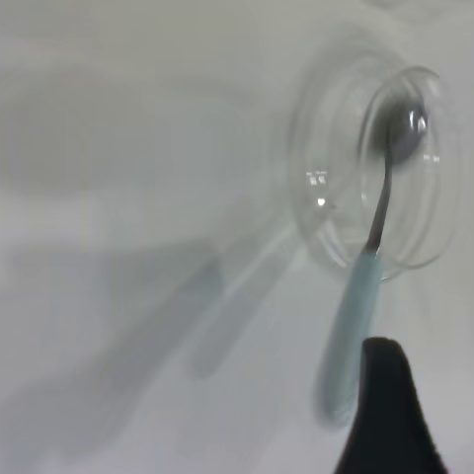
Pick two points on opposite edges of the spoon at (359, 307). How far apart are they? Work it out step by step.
True size: about 13.9 cm
Endpoints: (331, 422), (412, 98)
Size in pixels = sqrt((412 - 331)^2 + (422 - 98)^2) = 334 px
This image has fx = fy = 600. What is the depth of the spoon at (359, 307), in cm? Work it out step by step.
Distance from the camera = focal length * true size / size in pixels = 600 * 13.9 / 334 = 25.0 cm
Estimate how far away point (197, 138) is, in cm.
17.8
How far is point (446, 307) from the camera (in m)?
0.300
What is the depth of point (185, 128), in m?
0.175
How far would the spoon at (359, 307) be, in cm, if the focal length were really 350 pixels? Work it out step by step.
Distance from the camera = focal length * true size / size in pixels = 350 * 13.9 / 334 = 14.6 cm
